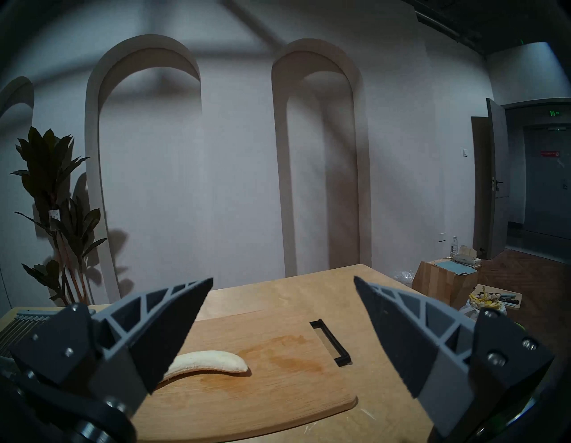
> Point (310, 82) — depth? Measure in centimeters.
174
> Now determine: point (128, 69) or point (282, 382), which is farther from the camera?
point (128, 69)
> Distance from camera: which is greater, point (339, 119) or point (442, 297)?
point (339, 119)
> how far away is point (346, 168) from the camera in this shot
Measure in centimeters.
193
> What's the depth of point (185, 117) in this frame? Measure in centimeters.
152
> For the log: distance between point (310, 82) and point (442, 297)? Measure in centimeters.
202
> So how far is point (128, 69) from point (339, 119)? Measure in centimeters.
174
